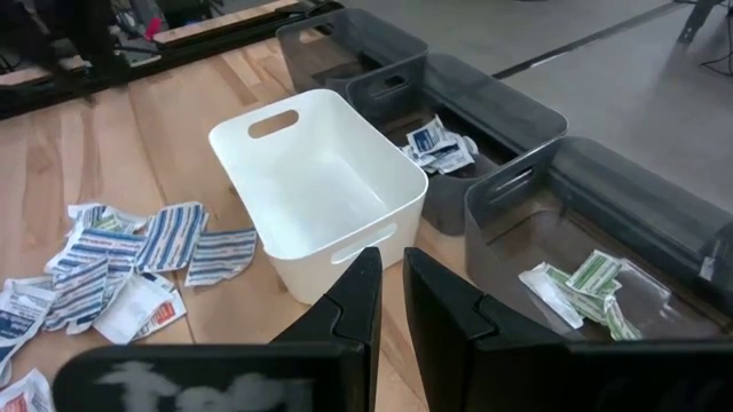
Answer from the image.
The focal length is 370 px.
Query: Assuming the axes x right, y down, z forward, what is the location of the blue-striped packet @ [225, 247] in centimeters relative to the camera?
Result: (-13.5, 4.2, 35.9)
